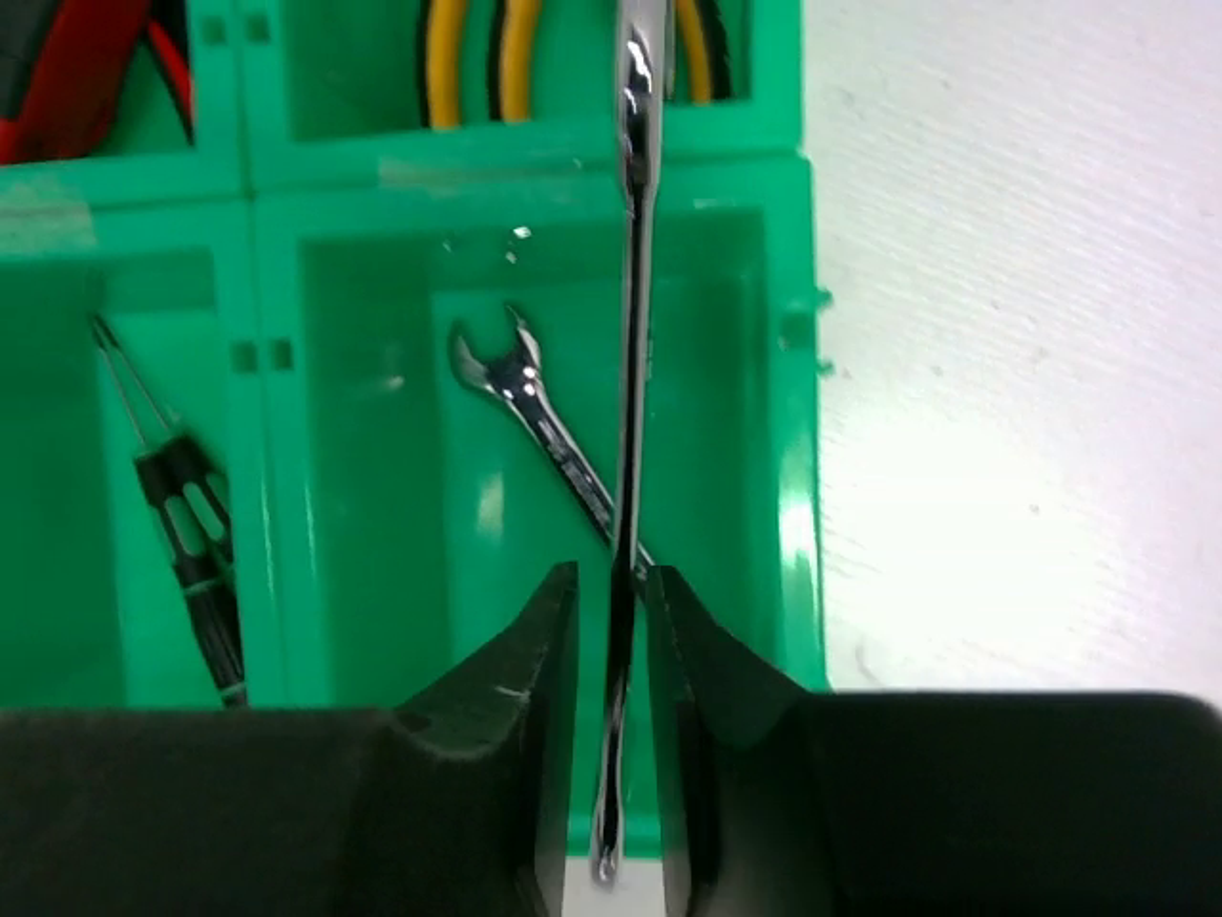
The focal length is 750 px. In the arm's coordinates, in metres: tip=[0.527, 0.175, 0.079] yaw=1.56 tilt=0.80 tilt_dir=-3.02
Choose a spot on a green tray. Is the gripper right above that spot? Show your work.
Green tray: at (422, 516)
Where the gripper would land: (651, 524)
Gap right in the image ≈ -0.070 m
Gap up in the image ≈ 0.003 m
Image right, in the arm's axes = (cos(yaw), sin(yaw)) = (cos(1.56), sin(1.56)) = (0.011, 1.000)
Image up, in the arm's axes = (-sin(yaw), cos(yaw)) = (-1.000, 0.011)
Move = gap right * image right + gap up * image up = -0.070 * (0.011, 1.000) + 0.003 * (-1.000, 0.011) = (-0.004, -0.070) m
New position = tip + move = (0.527, 0.175) + (-0.004, -0.070) = (0.523, 0.105) m
Length of the move = sqrt((-0.004)^2 + (-0.070)^2) = 0.070 m
Lined up (within 0.02 m)? 0.070 >= 0.02, so no
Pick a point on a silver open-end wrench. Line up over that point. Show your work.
Silver open-end wrench: at (510, 377)
Where the gripper would land: (651, 524)
Gap right in the image ≈ -0.044 m
Gap up in the image ≈ 0.047 m
Image right, in the arm's axes = (cos(yaw), sin(yaw)) = (cos(1.56), sin(1.56)) = (0.011, 1.000)
Image up, in the arm's axes = (-sin(yaw), cos(yaw)) = (-1.000, 0.011)
Move = gap right * image right + gap up * image up = -0.044 * (0.011, 1.000) + 0.047 * (-1.000, 0.011) = (-0.047, -0.043) m
New position = tip + move = (0.527, 0.175) + (-0.047, -0.043) = (0.480, 0.132) m
Length of the move = sqrt((-0.047)^2 + (-0.043)^2) = 0.064 m
Lined up already (within 0.02 m)? 0.064 >= 0.02, so no
